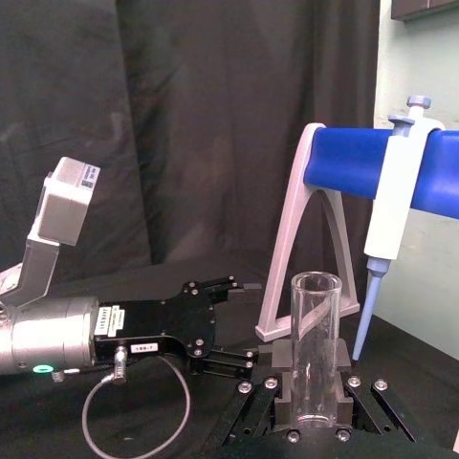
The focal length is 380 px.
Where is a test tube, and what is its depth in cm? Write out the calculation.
Position in the image: (314, 282)
Edge pixels: (292, 349), (336, 350)
Size in the image = √((336 - 292)² + (350 - 349)²) = 44 px
Real size ≈ 1.6 cm
Depth = focal length · real size / size in the image = 380 · 1.6 / 44 = 13.8 cm
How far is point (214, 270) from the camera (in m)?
0.734
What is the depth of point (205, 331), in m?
0.324
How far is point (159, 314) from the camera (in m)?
0.329
